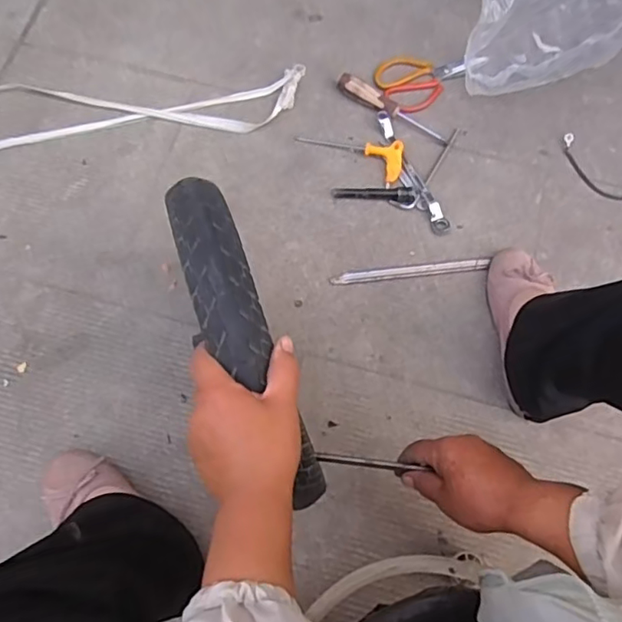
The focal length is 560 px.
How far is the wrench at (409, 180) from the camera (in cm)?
87.5
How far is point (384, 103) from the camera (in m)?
0.89
